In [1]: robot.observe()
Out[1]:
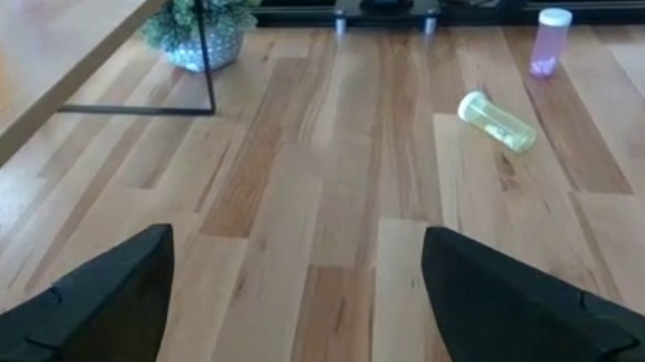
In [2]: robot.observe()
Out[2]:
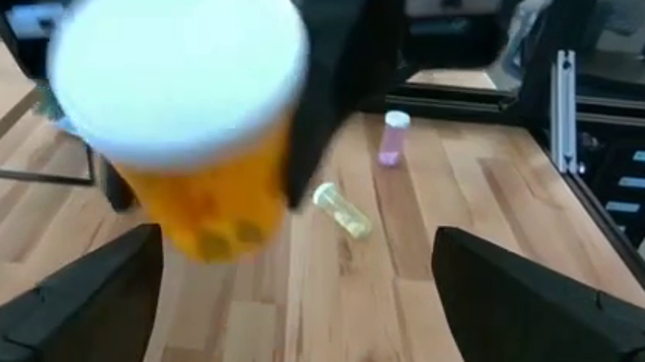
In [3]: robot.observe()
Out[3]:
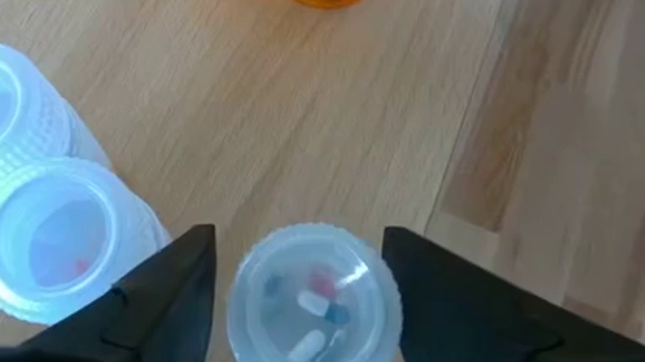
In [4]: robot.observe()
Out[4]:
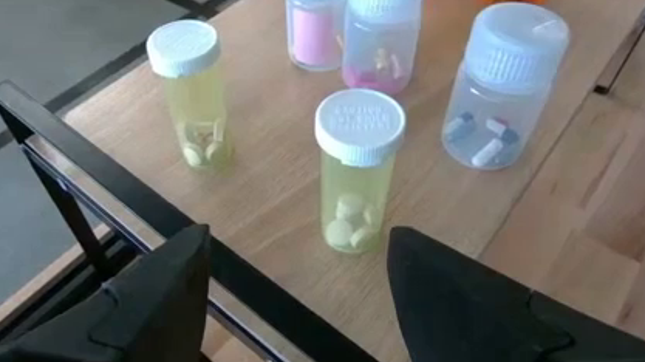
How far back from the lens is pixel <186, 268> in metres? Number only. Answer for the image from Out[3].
0.080

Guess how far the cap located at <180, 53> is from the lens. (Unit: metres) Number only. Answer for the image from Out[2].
0.086

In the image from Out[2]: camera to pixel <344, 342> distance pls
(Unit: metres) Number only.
0.384

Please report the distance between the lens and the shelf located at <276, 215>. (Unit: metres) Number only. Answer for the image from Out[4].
0.203

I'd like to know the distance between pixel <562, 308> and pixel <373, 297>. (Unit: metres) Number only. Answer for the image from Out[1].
0.245

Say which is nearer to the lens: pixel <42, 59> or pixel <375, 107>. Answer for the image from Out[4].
pixel <375, 107>

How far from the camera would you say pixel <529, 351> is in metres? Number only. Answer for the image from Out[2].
0.081

